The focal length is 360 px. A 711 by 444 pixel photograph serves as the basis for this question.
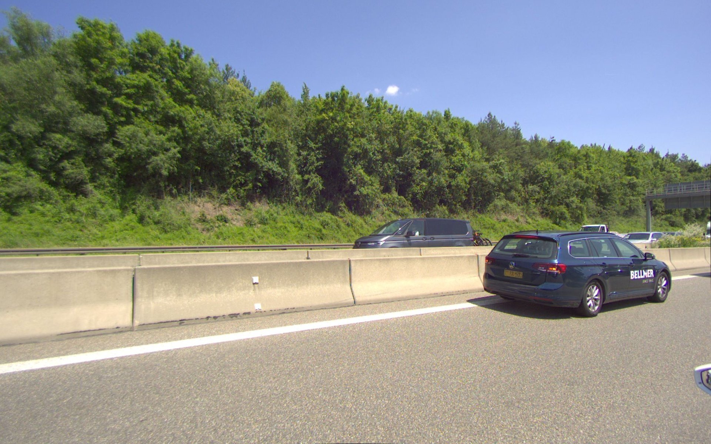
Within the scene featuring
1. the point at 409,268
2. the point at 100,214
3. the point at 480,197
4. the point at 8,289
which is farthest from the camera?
the point at 480,197

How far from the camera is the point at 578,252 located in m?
6.54

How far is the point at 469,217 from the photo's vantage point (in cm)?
4993

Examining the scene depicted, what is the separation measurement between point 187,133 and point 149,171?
4534 mm

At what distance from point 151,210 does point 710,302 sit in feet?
105

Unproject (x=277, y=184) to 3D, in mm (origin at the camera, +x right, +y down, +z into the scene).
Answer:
(-8882, -4320, 40297)

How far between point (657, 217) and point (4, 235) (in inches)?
3965

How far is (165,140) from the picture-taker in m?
29.5

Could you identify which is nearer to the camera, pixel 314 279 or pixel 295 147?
pixel 314 279

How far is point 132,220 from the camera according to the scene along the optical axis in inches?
1080

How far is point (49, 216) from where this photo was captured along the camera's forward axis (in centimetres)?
2576

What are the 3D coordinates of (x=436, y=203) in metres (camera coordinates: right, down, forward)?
(10.17, -2.66, 47.19)

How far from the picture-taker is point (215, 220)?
31.5 meters

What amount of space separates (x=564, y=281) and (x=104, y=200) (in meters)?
32.6

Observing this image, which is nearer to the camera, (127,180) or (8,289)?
(8,289)

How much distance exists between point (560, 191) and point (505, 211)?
10.7 meters

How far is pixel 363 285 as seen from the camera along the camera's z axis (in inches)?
275

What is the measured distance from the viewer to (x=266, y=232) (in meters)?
30.1

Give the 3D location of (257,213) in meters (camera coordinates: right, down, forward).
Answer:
(-9.41, -0.97, 34.09)

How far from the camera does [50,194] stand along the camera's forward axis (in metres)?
27.3

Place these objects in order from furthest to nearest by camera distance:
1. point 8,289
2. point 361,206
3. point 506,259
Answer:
point 361,206
point 506,259
point 8,289

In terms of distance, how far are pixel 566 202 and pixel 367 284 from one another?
6327cm

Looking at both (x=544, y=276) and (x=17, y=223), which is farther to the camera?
(x=17, y=223)
